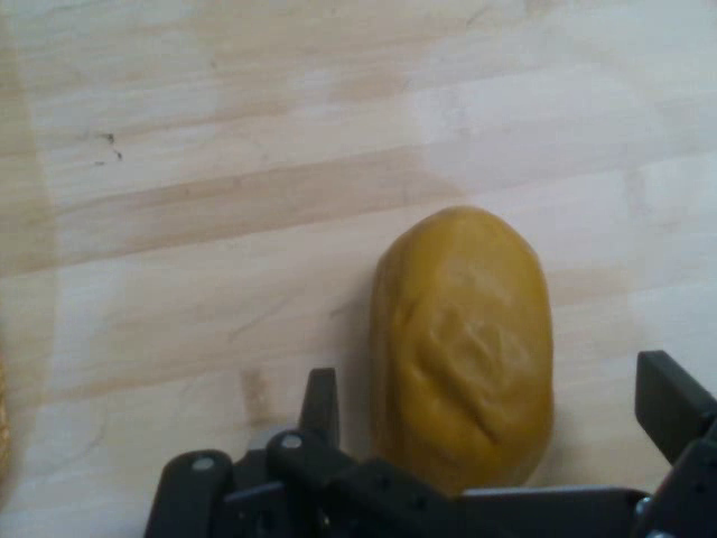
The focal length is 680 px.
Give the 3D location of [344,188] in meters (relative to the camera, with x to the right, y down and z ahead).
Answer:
(-0.006, -0.030, 0.252)

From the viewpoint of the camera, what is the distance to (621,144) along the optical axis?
0.261 metres

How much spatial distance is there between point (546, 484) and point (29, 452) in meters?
0.167

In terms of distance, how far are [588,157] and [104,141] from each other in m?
0.182

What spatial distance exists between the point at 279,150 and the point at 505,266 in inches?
4.26

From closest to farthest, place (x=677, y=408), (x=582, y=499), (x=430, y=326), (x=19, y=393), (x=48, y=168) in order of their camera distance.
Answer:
(x=582, y=499)
(x=677, y=408)
(x=430, y=326)
(x=19, y=393)
(x=48, y=168)

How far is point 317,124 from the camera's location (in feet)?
0.854

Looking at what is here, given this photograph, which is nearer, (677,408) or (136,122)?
(677,408)

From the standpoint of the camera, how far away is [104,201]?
0.248 meters

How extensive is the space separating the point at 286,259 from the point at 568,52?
0.141 m

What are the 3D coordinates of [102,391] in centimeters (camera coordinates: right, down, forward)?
(-8.5, 4.1, 22.7)

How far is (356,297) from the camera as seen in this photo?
0.239 m

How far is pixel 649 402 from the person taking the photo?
0.167m

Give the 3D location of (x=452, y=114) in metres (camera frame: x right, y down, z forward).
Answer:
(0.036, -0.059, 0.263)

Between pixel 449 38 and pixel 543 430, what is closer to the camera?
pixel 543 430

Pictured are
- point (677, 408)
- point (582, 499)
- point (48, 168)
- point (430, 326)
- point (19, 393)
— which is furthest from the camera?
point (48, 168)

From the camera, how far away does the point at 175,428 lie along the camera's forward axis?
0.224m

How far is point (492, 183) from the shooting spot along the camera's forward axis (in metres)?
0.254

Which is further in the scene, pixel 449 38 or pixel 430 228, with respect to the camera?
pixel 449 38

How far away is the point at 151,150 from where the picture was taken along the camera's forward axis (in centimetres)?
25.5

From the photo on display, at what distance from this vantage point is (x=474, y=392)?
171 mm

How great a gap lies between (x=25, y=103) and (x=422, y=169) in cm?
15.3

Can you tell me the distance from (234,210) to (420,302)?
0.322ft
